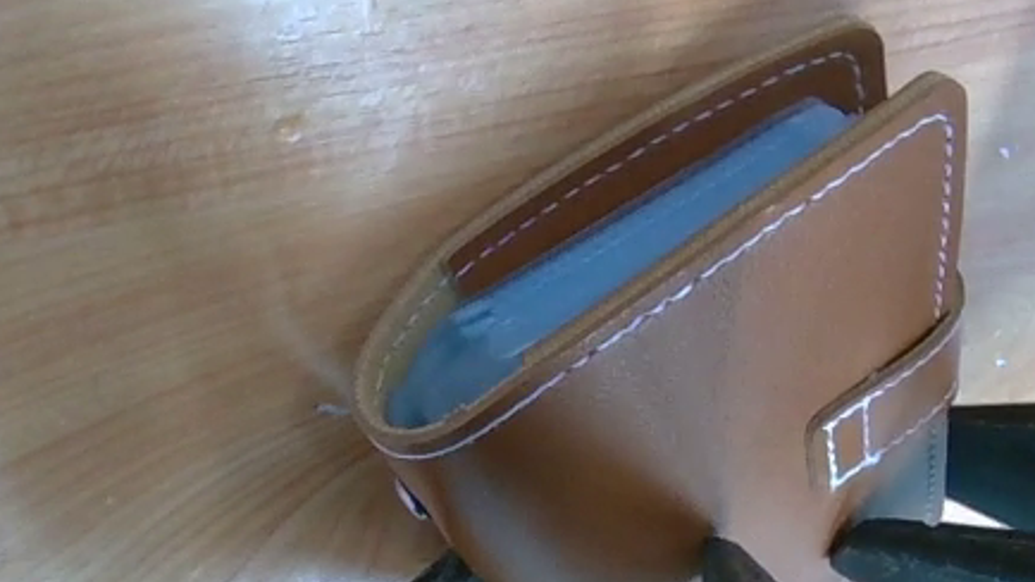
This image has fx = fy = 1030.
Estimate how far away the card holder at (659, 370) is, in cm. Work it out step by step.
Physical size ≈ 7.4 cm
Edge pixels: (461, 552), (962, 174)
Apparent size = √((962 − 461)² + (552 − 174)²) = 628 px
Distance from the camera = focal length × physical size ÷ apparent size = 1030 × 7.4 ÷ 628 = 12.1 cm
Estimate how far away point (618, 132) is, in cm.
12.0
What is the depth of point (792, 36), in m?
0.129
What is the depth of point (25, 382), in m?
0.099
